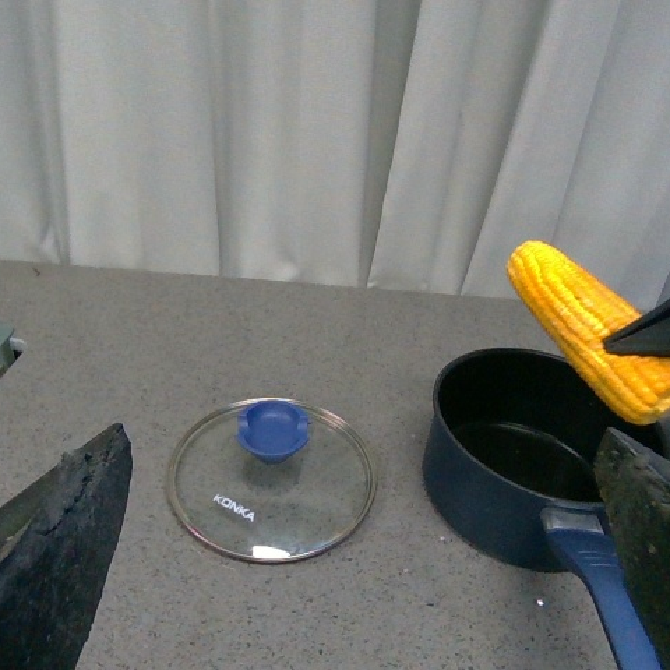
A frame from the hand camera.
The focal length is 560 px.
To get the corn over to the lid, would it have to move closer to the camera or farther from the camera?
Farther.
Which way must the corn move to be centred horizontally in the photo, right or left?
Left.
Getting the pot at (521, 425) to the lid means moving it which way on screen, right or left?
Left.
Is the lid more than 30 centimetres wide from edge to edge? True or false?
False.
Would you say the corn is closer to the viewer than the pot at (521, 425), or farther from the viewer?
Closer.
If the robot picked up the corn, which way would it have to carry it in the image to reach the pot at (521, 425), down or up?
Down.
